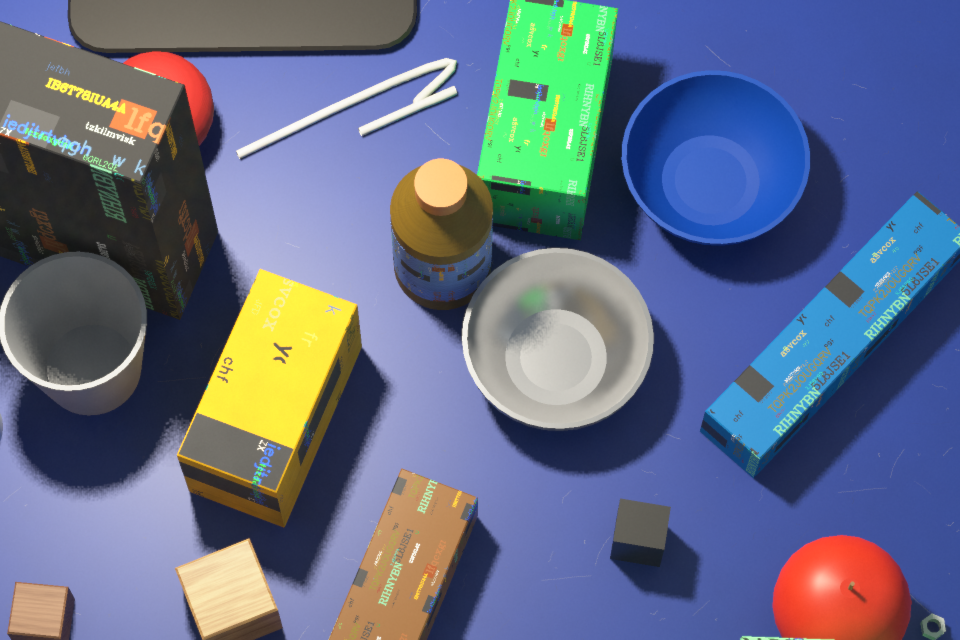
Question: Report the depth value at the bowl at pixel [715, 157]. Tell me briefly.
Answer: The bowl at pixel [715, 157] has a depth from the camera of 169 cm.

Question: Report the depth value at the bottle at pixel [441, 234]. Tell me briefly.
Answer: The bottle at pixel [441, 234] has a depth from the camera of 157 cm.

Question: Report the depth value at the box at pixel [833, 335]. Tell me briefly.
Answer: The box at pixel [833, 335] has a depth from the camera of 161 cm.

Question: Report the depth value at point [630, 236]. Tell me briefly.
Answer: Point [630, 236] has a depth from the camera of 168 cm.

Question: Report the depth value at point [699, 133]. Tell me briefly.
Answer: Point [699, 133] has a depth from the camera of 169 cm.

Question: Report the depth value at point [483, 373]. Tell me briefly.
Answer: Point [483, 373] has a depth from the camera of 163 cm.

Question: What distance is point [366, 231] from the camera at? Tell me briefly.
Answer: Point [366, 231] sits 168 cm from the camera.

Question: Looking at this photo, what's the depth of point [675, 306]? Tell me briefly.
Answer: Point [675, 306] is at a depth of 166 cm.

